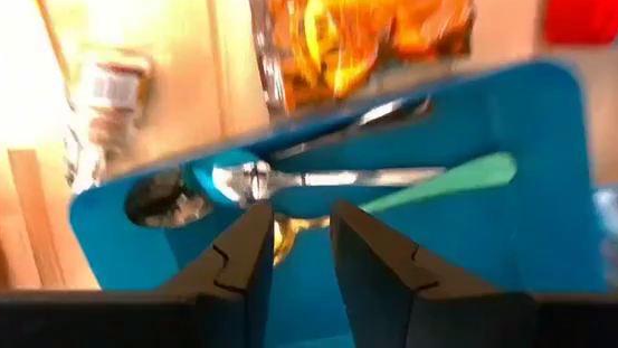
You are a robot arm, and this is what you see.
Operator: How far to the left or right of where the gripper is pointing is the green-handled spoon at 488,170, in cm? Reply in plain English.
Robot: Approximately 12.5 cm right.
Operator: How should the TCP move vertically in its camera image, up or down, to point straight at the blue tray at 516,231? Reply in plain English.
Robot: Go down to aim at the blue tray at 516,231.
Operator: What is the lateral distance, with direction, from the gripper tips to the blue tray at 516,231, in cm? Reply in plain English.
Robot: 15.1 cm right or so.
